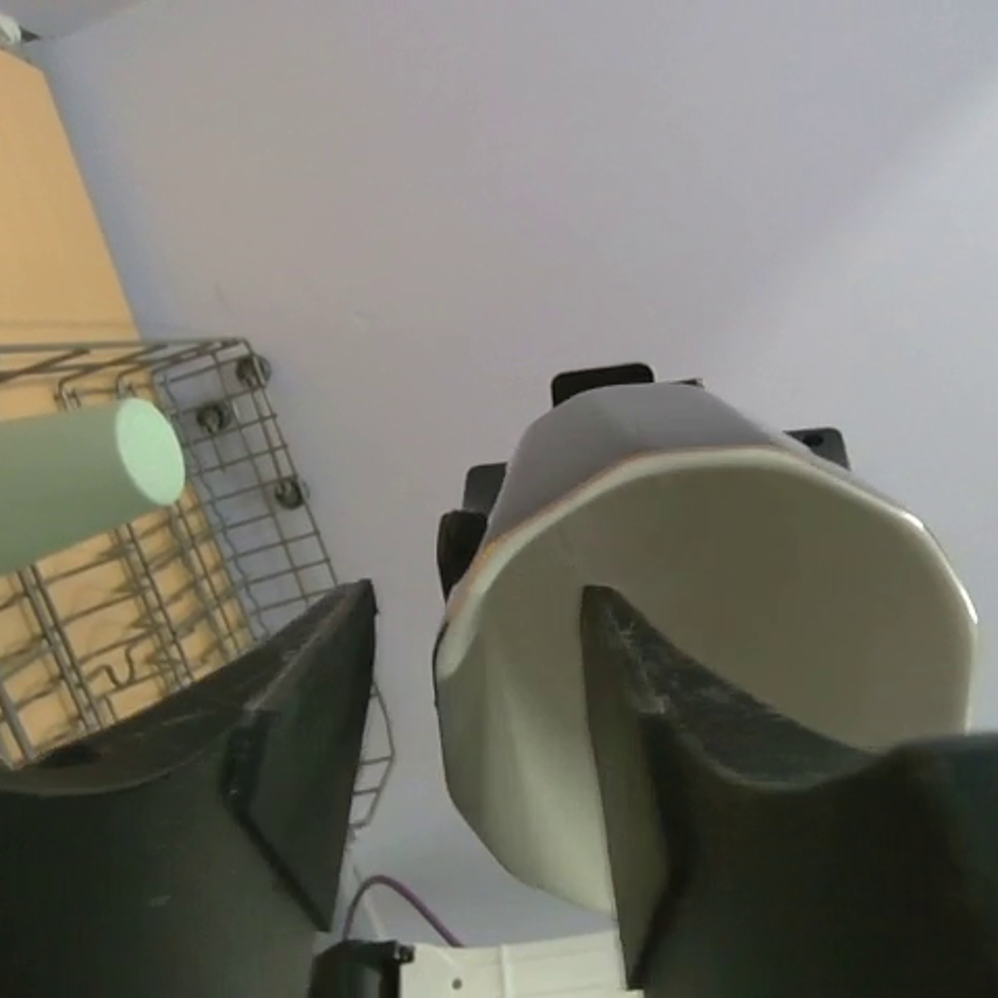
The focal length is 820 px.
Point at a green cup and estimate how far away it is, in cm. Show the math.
Pixel: (36, 489)
Edges: (29, 419), (71, 545)
Size in pixels = sqrt((71 - 29)^2 + (545 - 419)^2) = 133 px
Physical size ≈ 6.9 cm
Distance from the camera = focal length * physical size / size in pixels = 820 * 6.9 / 133 = 42.5 cm
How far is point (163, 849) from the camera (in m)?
0.062
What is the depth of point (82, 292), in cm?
66.3
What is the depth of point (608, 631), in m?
0.120
